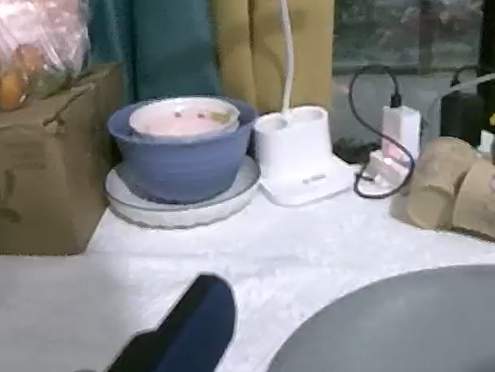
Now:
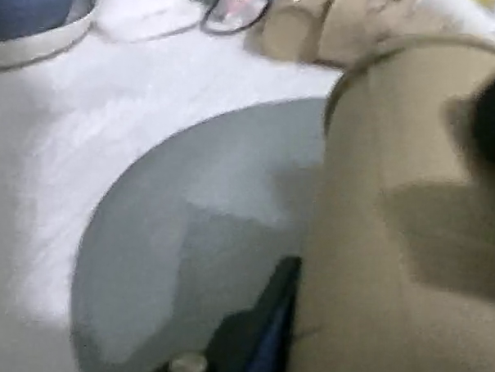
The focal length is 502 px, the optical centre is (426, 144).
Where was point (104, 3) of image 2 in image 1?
[268, 169]
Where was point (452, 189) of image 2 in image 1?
out of view
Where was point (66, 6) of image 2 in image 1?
[234, 173]
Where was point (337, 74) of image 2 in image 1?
[469, 240]
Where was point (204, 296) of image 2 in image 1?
out of view
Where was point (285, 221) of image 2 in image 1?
out of view
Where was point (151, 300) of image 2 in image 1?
out of view
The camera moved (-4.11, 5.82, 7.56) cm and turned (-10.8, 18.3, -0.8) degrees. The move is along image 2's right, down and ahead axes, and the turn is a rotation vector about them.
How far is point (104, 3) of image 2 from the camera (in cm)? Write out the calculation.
Same point in image 1: (268, 169)
Lens distortion: too large to triangulate
Depth by eye ≈ 38.3 cm
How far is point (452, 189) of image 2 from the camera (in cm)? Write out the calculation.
Same point in image 1: out of view, so can't triangulate
Depth by eye ≈ 9.7 cm
